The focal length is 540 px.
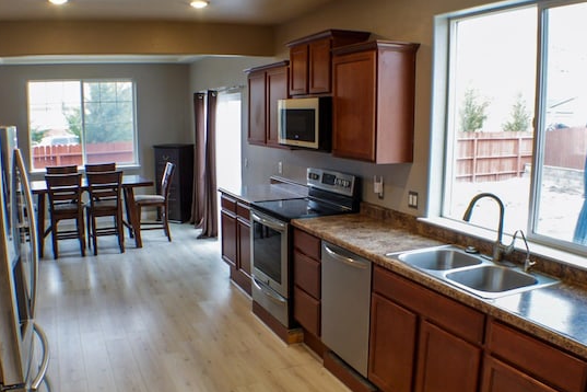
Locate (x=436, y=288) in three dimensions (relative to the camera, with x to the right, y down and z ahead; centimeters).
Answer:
(65, 42, 247)

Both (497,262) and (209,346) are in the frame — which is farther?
(209,346)

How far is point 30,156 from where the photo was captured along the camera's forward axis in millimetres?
7965

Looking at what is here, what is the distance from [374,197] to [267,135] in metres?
1.44

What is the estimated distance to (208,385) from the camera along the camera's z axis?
10.9 feet

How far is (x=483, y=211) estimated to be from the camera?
3.19 m

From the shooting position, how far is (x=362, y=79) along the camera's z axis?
342 centimetres

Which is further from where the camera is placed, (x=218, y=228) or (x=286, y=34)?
(x=218, y=228)

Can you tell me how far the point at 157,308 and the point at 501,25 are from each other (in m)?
3.43

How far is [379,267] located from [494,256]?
22.9 inches

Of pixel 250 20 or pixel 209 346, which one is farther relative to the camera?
pixel 250 20

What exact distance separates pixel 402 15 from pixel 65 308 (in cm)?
364

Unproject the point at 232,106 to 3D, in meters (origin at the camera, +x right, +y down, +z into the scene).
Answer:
(-0.80, -1.16, 6.99)

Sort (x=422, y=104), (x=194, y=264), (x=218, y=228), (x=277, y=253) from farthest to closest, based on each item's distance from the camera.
(x=218, y=228) → (x=194, y=264) → (x=277, y=253) → (x=422, y=104)

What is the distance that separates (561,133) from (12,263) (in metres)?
2.55

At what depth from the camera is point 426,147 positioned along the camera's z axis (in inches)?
134

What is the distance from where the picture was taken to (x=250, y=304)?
4727mm

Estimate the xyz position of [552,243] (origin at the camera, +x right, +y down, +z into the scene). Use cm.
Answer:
(130, 24, 275)

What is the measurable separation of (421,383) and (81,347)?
2497mm

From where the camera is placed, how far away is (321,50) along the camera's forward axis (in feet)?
12.6

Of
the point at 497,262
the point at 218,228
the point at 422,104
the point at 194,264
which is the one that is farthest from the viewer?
the point at 218,228

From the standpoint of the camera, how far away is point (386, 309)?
2.87m

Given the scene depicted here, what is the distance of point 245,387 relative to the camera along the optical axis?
332cm
